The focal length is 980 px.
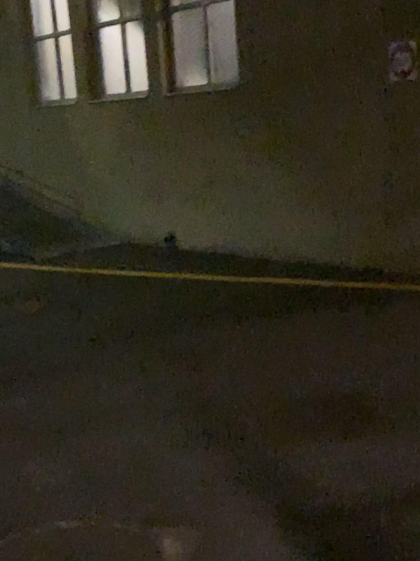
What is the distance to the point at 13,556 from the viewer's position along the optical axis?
349 cm

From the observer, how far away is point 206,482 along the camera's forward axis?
4.12 meters

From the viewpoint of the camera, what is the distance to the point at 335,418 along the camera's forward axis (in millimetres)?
4957

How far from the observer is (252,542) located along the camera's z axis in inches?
137
